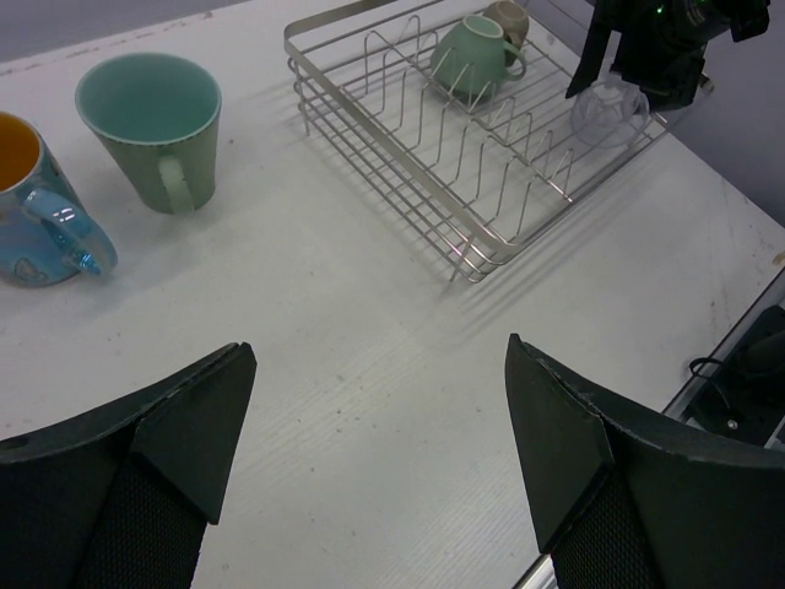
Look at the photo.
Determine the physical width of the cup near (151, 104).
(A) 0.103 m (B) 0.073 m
A
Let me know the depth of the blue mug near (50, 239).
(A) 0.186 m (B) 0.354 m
B
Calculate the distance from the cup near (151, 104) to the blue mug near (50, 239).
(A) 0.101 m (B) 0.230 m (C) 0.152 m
C
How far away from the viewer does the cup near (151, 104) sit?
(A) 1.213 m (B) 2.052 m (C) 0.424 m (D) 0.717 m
C
